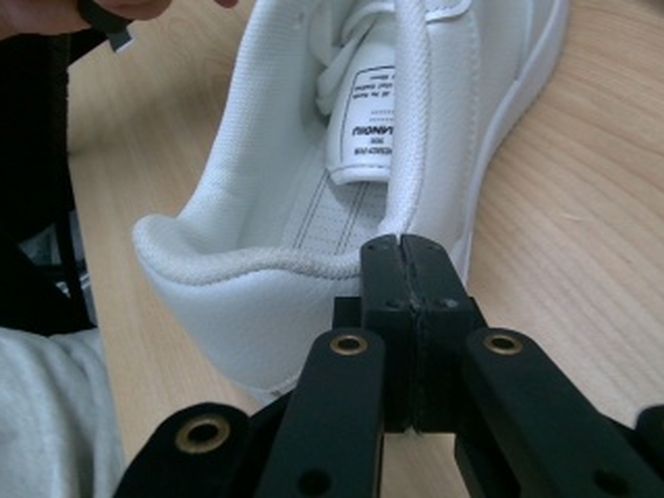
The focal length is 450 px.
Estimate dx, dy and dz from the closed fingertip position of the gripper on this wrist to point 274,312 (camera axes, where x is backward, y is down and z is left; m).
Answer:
(-0.009, 0.010, 0.031)

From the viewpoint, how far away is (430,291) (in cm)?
8.2

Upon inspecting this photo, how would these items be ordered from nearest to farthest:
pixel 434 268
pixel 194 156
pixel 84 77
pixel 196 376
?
pixel 434 268 → pixel 196 376 → pixel 194 156 → pixel 84 77

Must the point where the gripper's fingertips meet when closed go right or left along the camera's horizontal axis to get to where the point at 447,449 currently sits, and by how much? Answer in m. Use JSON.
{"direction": "right", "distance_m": 0.022}

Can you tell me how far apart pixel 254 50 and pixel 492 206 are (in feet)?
0.379

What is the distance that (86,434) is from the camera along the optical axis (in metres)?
0.217

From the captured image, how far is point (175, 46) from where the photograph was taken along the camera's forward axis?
0.379 metres

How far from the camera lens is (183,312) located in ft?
0.422

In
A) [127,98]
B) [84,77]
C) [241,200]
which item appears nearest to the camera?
[241,200]

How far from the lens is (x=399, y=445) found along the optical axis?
154mm

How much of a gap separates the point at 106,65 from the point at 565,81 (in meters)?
0.379

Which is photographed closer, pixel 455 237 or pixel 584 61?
pixel 455 237

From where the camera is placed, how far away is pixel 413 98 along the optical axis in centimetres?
13.0

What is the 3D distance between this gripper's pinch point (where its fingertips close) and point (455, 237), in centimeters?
5.3

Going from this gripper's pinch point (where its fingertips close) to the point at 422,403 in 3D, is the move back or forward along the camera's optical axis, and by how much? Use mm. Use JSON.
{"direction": "back", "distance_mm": 33}

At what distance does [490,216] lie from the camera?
186mm

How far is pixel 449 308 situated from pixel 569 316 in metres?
0.101

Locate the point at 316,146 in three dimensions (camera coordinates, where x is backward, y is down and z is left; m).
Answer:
(-0.211, -0.048, 0.007)

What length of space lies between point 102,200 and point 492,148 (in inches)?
9.71

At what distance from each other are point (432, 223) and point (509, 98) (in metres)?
0.086

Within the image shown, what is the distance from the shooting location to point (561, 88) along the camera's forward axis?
0.676ft

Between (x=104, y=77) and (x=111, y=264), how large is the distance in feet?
0.708

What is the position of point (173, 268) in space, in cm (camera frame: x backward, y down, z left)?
(-12.4, 0.5, 4.2)

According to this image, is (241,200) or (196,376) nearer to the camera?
(241,200)

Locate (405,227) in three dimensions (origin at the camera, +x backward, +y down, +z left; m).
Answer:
(-0.128, -0.006, -0.021)

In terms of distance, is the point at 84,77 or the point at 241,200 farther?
the point at 84,77

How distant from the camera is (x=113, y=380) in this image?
0.221 metres
